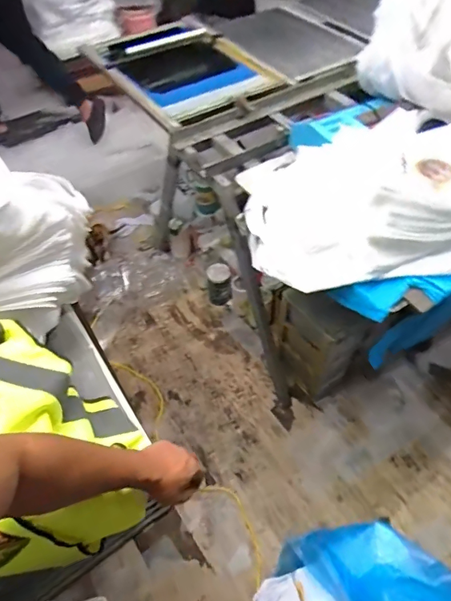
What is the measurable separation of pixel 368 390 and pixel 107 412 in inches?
45.23

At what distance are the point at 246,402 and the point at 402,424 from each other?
1.984 feet

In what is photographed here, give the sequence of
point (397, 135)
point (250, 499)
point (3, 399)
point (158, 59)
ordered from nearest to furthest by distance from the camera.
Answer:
point (3, 399)
point (397, 135)
point (250, 499)
point (158, 59)

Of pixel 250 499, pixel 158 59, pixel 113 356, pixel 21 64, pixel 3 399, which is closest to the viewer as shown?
pixel 3 399

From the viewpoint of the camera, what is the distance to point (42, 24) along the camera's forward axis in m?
2.23

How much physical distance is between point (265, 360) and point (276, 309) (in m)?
0.22

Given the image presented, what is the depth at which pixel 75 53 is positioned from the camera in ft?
7.87

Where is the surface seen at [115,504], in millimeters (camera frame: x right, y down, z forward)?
(-157, 290, 608)

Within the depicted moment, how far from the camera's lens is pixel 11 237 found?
659 mm

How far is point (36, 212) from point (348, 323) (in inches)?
36.29

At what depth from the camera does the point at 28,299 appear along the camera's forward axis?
70.5cm

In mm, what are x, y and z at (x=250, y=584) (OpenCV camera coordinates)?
(75, 862, 1273)

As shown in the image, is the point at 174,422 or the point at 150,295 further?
the point at 150,295

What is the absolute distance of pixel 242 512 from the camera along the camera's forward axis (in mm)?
1376

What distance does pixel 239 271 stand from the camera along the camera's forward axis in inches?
72.12

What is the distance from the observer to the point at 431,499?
1.37m

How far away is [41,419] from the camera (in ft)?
1.95

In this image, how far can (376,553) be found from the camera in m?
1.12

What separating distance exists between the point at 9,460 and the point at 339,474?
132.6 centimetres

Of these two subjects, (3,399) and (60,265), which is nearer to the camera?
(3,399)

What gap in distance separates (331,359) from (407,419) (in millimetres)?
441

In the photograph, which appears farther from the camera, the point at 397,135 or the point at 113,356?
the point at 113,356

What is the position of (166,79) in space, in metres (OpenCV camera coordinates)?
(-0.219, -0.825, 1.660)
